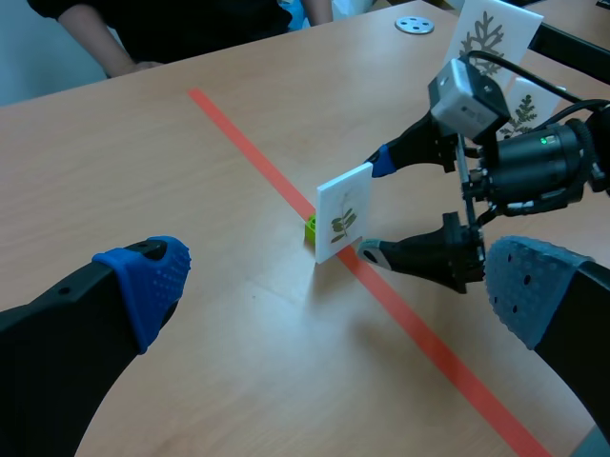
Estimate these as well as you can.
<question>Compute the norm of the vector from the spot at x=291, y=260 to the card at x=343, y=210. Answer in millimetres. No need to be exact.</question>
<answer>Approximately 76 mm.</answer>
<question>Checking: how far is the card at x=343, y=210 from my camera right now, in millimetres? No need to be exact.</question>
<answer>Approximately 333 mm.</answer>
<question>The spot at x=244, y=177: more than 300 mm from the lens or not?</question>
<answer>Yes</answer>
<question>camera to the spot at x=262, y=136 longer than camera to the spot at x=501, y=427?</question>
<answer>Yes</answer>
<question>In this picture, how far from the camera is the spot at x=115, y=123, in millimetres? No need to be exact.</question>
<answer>Somewhere near 494 mm.</answer>
